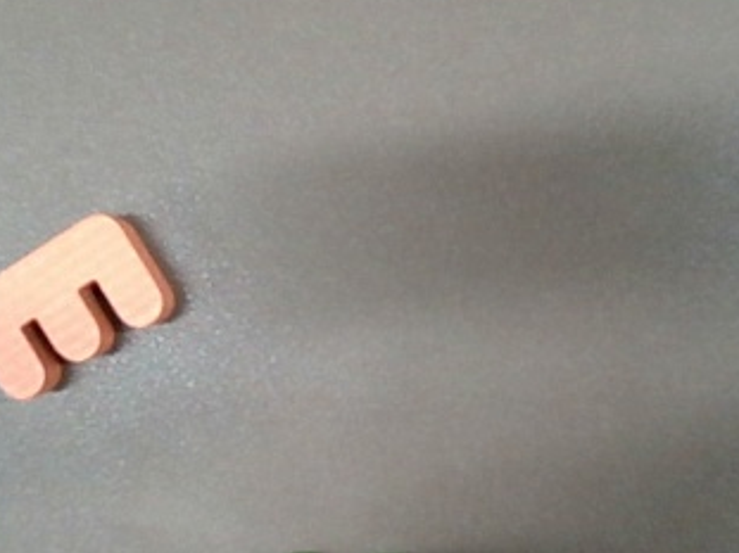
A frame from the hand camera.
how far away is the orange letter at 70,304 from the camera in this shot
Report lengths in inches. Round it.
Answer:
Roughly 6 inches from the viewpoint.
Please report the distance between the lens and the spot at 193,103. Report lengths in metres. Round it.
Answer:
I'd estimate 0.16 metres.
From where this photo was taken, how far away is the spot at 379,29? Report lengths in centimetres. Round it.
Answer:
Looks like 16 centimetres.
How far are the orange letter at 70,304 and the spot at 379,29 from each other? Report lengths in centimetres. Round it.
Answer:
It's about 7 centimetres.
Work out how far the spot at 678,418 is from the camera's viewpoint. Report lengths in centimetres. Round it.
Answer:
I'd estimate 15 centimetres.
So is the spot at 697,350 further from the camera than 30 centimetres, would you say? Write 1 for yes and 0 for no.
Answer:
0
